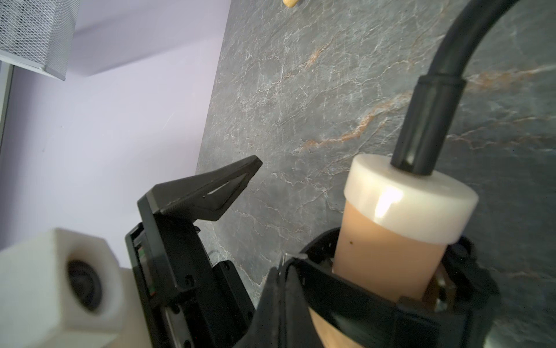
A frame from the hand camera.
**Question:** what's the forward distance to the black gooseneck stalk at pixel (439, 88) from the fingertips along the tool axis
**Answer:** 0.6 centimeters

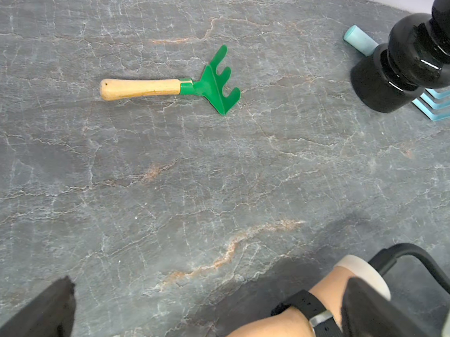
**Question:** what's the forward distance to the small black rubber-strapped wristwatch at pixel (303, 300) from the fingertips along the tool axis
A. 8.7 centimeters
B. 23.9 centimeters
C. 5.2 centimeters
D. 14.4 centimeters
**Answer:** A

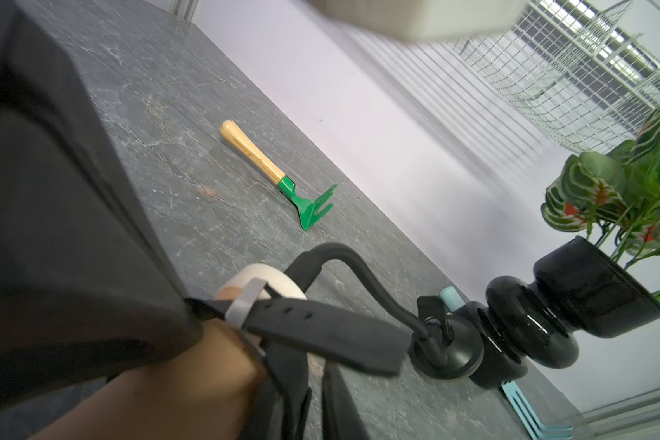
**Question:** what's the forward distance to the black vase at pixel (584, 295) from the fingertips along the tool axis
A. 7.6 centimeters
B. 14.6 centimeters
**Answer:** B

